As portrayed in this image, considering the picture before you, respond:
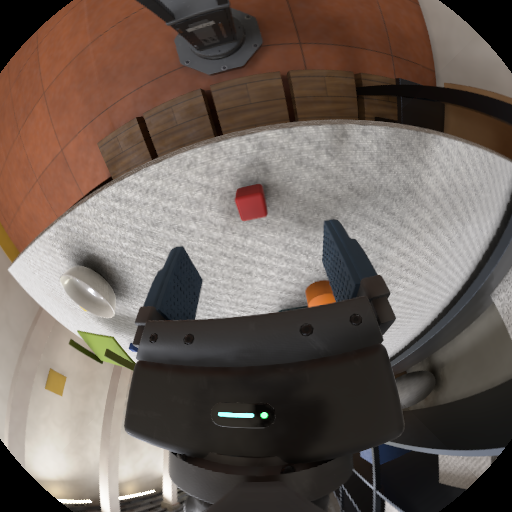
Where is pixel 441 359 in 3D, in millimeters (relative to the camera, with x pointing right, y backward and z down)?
(1436, -796, 801)

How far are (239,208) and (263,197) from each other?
0.072 feet

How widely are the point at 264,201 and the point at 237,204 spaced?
2.2 cm

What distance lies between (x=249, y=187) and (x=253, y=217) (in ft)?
0.09

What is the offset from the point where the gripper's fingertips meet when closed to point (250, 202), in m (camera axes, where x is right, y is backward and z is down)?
(-0.004, -0.018, -0.042)

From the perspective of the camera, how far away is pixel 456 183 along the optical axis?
137mm

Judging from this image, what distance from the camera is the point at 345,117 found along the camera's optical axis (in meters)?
0.64

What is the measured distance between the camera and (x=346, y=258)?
0.09 m

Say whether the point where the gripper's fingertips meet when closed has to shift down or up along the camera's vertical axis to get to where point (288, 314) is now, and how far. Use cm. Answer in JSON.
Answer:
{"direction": "down", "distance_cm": 2.2}

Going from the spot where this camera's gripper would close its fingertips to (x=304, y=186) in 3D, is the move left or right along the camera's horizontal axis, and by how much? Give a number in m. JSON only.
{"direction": "right", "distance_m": 0.045}

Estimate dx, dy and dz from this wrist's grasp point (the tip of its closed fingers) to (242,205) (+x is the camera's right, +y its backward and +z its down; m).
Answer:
(-0.011, -0.020, -0.040)

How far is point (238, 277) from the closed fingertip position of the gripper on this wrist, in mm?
123

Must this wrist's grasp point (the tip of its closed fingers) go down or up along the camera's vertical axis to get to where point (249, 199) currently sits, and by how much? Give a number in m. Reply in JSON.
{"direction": "up", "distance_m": 0.044}

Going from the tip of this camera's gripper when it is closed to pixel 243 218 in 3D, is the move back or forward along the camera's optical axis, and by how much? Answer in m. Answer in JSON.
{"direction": "forward", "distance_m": 0.028}

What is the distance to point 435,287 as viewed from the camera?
299 millimetres

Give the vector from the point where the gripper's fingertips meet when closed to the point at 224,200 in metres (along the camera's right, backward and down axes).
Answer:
(-0.030, -0.042, -0.051)

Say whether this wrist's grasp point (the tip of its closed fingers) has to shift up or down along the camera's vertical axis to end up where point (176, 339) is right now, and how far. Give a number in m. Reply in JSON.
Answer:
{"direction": "down", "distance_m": 0.034}

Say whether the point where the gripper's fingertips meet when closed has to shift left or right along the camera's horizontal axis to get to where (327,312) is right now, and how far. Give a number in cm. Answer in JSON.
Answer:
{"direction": "right", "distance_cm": 2.5}

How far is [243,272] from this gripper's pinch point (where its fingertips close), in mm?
114

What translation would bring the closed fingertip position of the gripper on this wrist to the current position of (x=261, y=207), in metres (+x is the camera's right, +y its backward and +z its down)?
(0.005, -0.021, -0.038)
